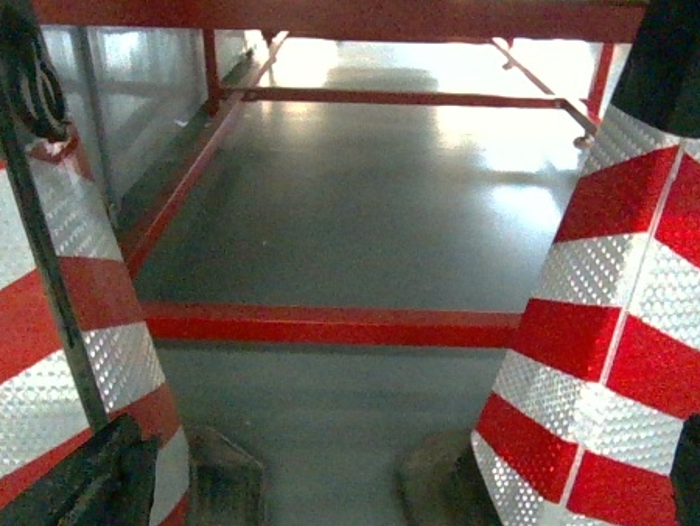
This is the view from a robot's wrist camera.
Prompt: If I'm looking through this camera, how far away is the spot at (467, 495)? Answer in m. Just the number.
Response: 0.738

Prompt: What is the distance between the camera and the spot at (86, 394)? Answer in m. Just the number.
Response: 0.439

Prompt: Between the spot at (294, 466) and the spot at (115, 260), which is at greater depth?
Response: spot at (294, 466)

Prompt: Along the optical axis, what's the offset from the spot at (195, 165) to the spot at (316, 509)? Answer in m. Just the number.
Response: -0.683

